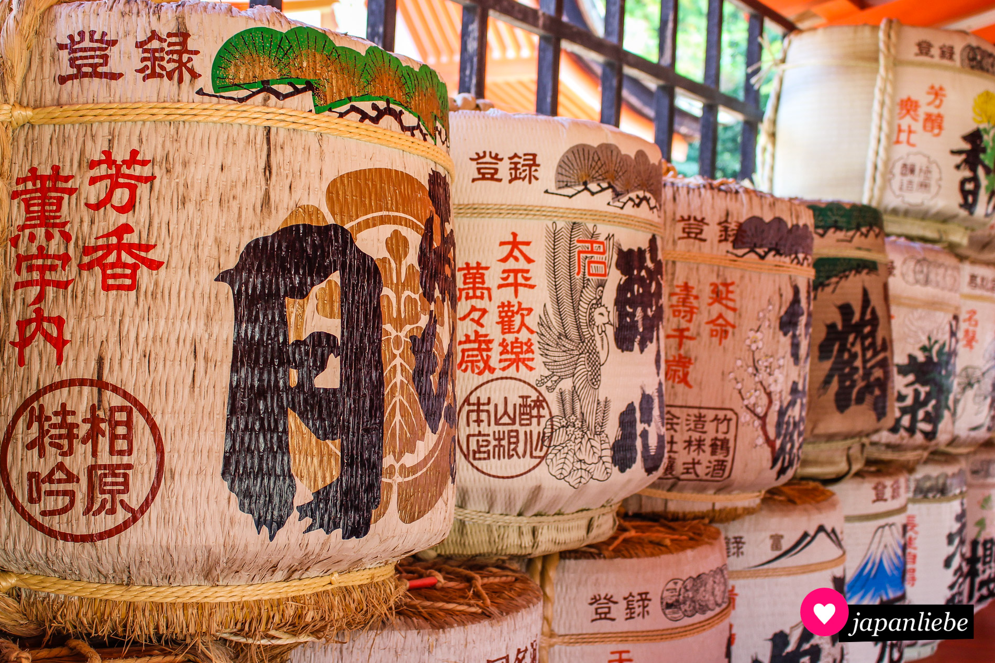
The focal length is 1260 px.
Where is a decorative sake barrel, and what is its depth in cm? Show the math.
Pixel: (555, 331)
Opposite edges: (549, 552), (561, 119)
Apparent size = sqrt((561 - 549)^2 + (552 - 119)^2) = 433 px
Actual size: about 56.0 cm
Depth = focal length * actual size / apparent size = 1260 * 56.0 / 433 = 163.0 cm
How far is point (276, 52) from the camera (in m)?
1.300
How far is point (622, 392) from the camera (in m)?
1.666
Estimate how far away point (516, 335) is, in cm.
161.0
